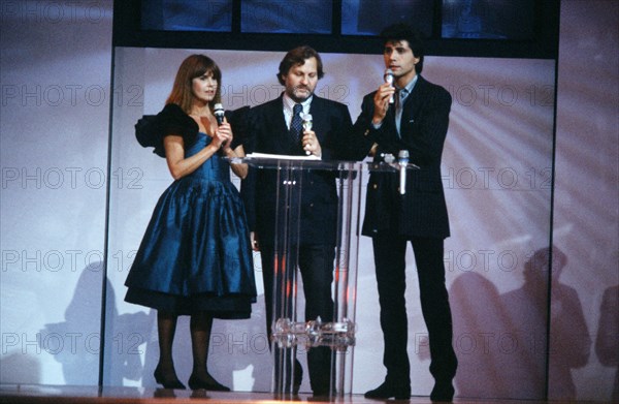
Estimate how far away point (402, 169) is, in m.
8.76
